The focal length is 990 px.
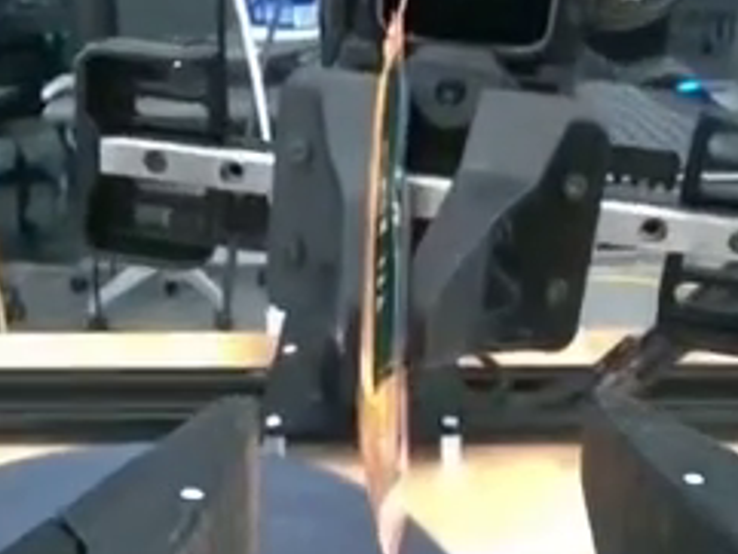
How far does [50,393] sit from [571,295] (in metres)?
0.527

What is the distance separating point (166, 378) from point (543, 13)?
0.497 meters

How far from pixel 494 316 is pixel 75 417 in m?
0.487

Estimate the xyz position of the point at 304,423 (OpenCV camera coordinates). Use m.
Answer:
(-0.041, 0.092, 0.622)

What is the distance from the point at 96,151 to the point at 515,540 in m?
0.355

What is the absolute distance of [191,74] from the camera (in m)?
0.247

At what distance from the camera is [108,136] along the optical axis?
0.812 ft

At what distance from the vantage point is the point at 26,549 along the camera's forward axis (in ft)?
0.228

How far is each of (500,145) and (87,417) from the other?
1.605 feet

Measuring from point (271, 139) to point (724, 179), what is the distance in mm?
110

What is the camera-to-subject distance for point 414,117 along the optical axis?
0.761ft

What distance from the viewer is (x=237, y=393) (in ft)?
2.206

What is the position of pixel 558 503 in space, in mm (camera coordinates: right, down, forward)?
(105, 126, 556)

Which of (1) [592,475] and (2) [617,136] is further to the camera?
(2) [617,136]

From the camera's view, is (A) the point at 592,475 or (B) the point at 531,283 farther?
(B) the point at 531,283

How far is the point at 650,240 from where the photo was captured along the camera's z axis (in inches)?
9.29

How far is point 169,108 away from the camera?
9.94 inches

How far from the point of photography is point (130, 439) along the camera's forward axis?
2.066 ft

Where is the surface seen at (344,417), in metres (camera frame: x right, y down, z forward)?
(-0.016, 0.088, 0.622)

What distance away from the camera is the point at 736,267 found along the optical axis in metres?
0.245
